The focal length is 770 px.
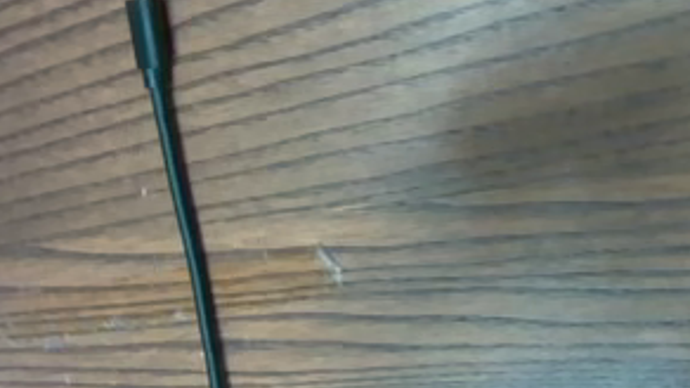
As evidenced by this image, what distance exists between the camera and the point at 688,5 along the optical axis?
0.187 meters

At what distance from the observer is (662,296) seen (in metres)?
0.207

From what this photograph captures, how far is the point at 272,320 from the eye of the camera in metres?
0.253

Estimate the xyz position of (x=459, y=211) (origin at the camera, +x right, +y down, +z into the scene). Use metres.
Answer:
(0.034, 0.005, 0.222)

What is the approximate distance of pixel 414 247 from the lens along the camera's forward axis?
23.0cm

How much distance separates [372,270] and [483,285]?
1.36 inches

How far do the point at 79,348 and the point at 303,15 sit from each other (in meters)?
0.143

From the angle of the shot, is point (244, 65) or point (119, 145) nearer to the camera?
point (244, 65)

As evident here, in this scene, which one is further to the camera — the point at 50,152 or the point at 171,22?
the point at 50,152

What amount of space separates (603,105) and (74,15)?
16.1cm

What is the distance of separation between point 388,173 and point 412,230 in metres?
0.018

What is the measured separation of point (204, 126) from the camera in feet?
0.802

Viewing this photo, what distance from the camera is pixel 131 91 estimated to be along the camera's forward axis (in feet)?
0.821

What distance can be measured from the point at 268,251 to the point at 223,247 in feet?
0.050

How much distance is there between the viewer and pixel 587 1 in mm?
196

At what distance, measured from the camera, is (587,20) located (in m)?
0.197

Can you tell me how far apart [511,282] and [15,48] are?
17.0 centimetres

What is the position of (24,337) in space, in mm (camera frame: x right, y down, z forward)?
(-109, 50, 289)

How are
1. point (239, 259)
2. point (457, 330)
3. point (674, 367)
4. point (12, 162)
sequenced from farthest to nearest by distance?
point (12, 162) → point (239, 259) → point (457, 330) → point (674, 367)

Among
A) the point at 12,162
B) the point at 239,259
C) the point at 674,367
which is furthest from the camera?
the point at 12,162

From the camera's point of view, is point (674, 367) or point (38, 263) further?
point (38, 263)

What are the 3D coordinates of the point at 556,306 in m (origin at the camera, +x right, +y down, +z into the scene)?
(0.062, 0.033, 0.219)

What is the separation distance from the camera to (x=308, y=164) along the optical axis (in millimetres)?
235
